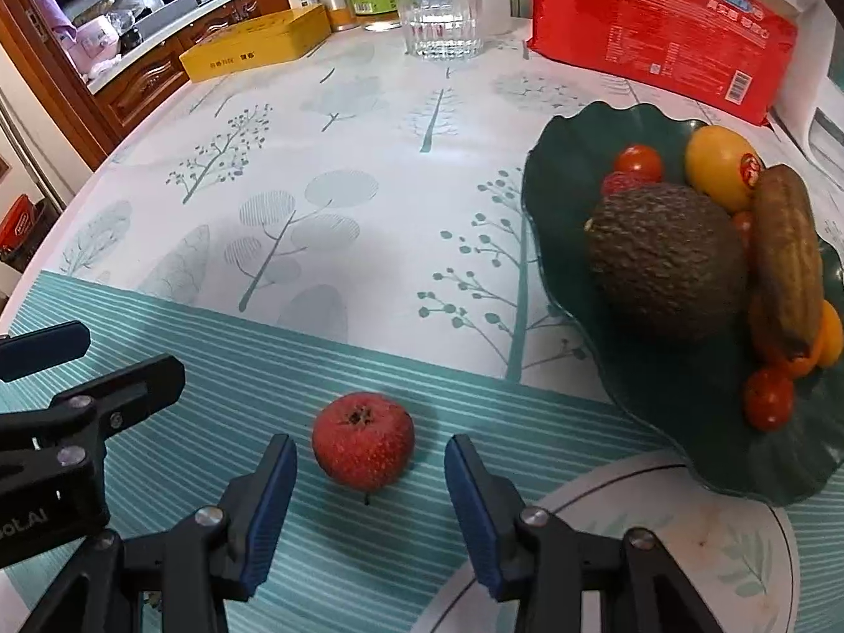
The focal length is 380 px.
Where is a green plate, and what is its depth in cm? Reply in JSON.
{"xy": [556, 178], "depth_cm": 15.5}
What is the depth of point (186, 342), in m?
0.178
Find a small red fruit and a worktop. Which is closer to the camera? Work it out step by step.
Small red fruit: pixel (363, 440), depth ≈ 11.3 cm
Worktop: pixel (270, 227), depth ≈ 20.2 cm
Depths: 11.3 < 20.2
Closer to the camera: small red fruit
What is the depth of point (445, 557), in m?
0.115
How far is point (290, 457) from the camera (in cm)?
11.4
